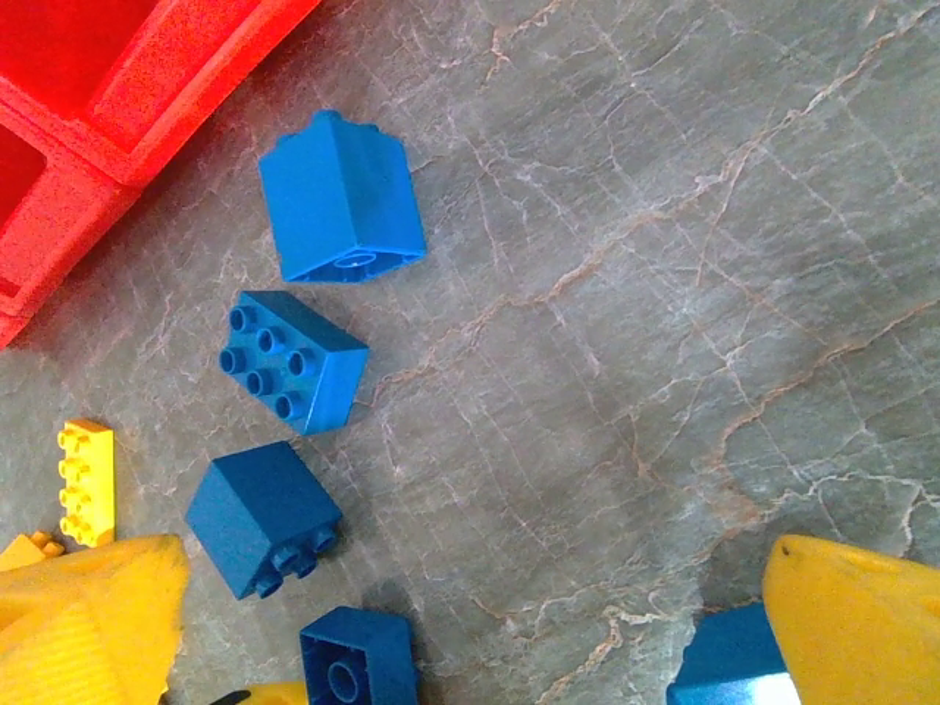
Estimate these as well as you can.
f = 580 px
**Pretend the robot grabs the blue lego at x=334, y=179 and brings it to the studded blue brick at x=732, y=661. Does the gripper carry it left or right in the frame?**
right

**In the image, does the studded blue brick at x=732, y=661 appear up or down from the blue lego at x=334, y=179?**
down

